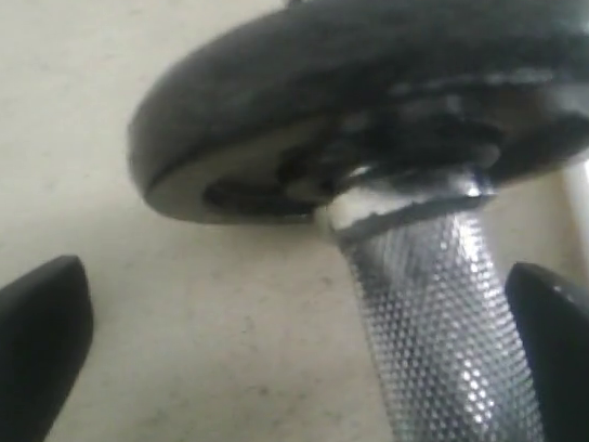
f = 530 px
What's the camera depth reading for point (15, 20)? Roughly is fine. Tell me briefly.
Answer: 0.13 meters.
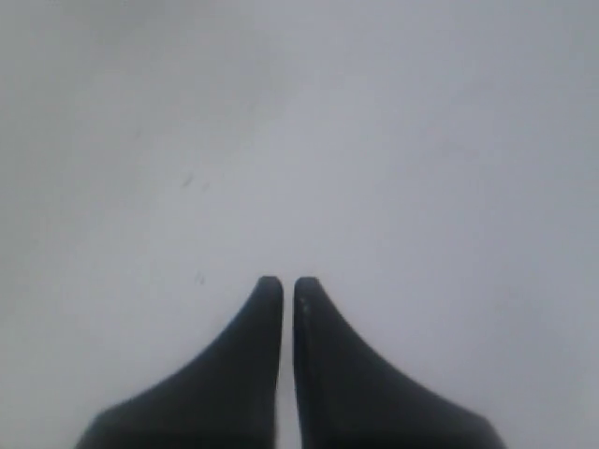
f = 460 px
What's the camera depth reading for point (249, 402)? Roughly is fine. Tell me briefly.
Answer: 0.06 meters.
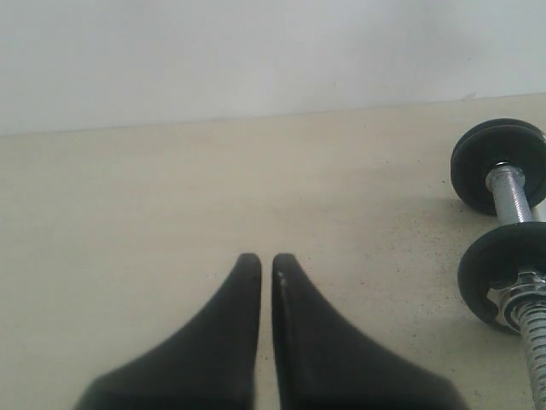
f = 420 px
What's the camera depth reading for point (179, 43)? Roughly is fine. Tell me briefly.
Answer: 0.59 meters.
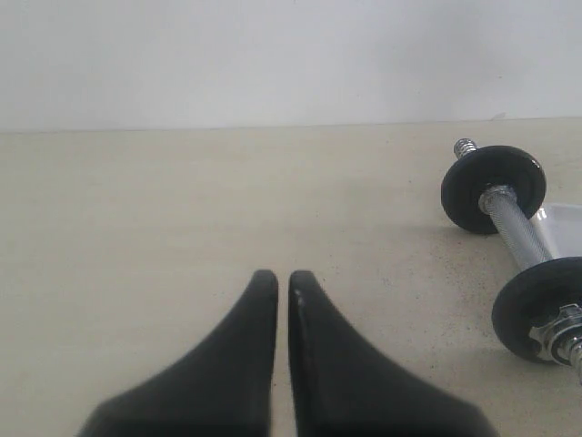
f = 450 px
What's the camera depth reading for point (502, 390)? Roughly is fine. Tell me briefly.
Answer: 0.31 meters.
